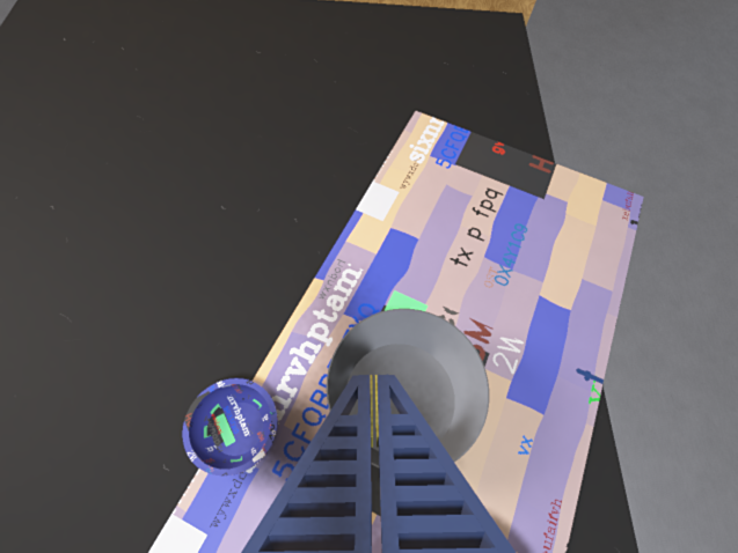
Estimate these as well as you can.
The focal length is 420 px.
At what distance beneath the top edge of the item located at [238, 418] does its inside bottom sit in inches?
0.9
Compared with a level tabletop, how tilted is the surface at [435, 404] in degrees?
0
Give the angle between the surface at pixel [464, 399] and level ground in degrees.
71
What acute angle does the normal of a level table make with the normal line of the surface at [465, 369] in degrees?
75
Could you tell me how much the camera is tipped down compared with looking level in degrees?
64
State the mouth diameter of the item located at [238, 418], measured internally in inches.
2.2
